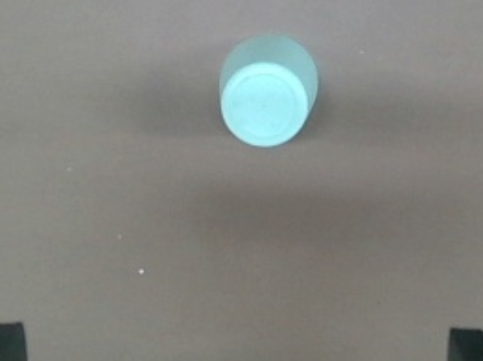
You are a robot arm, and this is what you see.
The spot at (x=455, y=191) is 0.0 cm above the tabletop.
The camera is 53.6 cm above the tabletop.
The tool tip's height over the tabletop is 38.5 cm.
